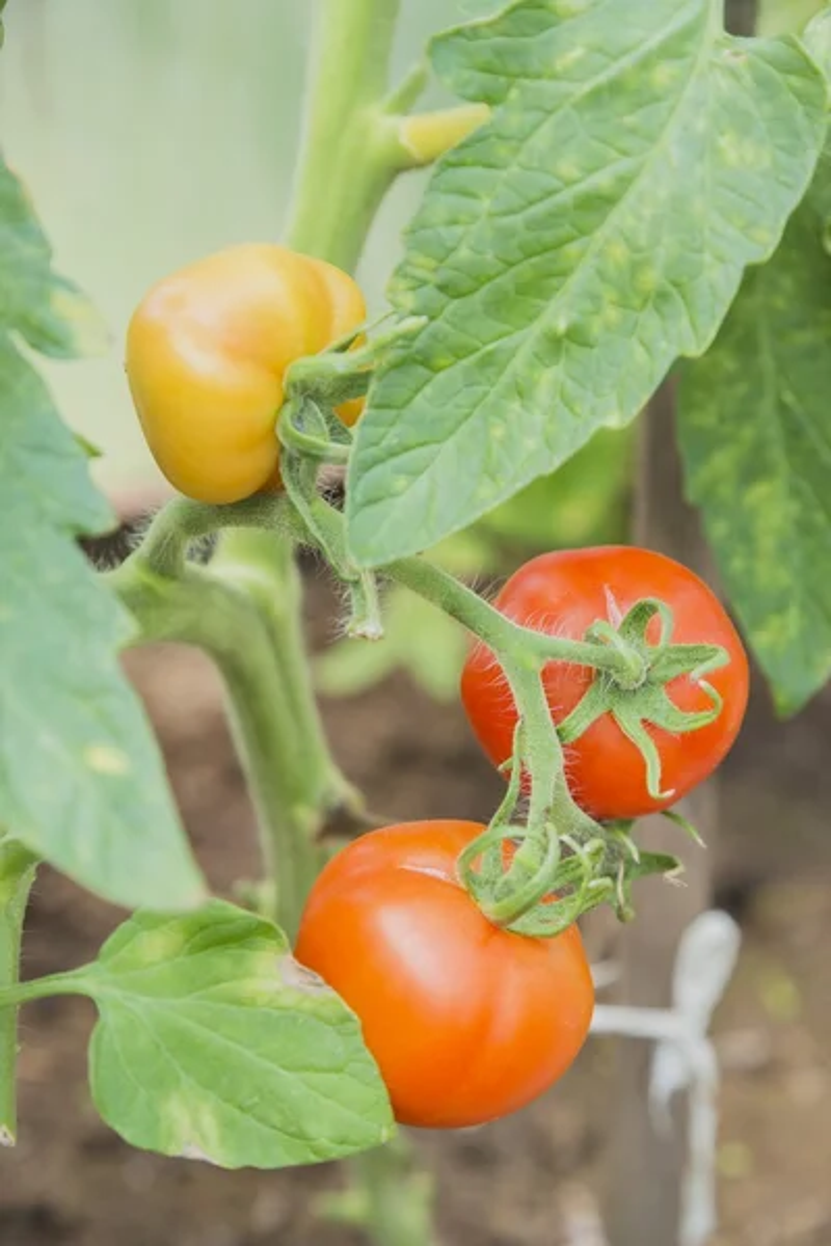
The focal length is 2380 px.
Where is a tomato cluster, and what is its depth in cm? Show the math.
Position in the image: (408, 881)
Edges: (252, 246), (564, 1068)
Size in the image = √((564 - 252)² + (1068 - 246)²) = 879 px
True size ≈ 18.4 cm
Depth = focal length × true size / size in the image = 2380 × 18.4 / 879 = 49.8 cm
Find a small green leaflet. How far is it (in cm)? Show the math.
Position in the image: (225, 1045)
Edges: (88, 966), (383, 1141)
Size in the image = √((383 - 88)² + (1141 - 966)²) = 343 px
True size ≈ 7.2 cm
Depth = focal length × true size / size in the image = 2380 × 7.2 / 343 = 50.0 cm
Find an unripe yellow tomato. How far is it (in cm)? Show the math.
Position in the image: (231, 362)
Edges: (169, 478), (291, 252)
Size in the image = √((291 - 169)² + (478 - 252)²) = 257 px
True size ≈ 5.2 cm
Depth = focal length × true size / size in the image = 2380 × 5.2 / 257 = 48.2 cm
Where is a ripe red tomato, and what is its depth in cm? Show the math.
Position in the image: (443, 979)
Edges: (341, 852), (537, 1095)
Size in the image = √((537 - 341)² + (1095 - 852)²) = 312 px
True size ≈ 6.5 cm
Depth = focal length × true size / size in the image = 2380 × 6.5 / 312 = 49.6 cm
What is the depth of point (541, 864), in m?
0.489
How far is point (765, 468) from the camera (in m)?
0.616
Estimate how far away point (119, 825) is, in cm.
40.4
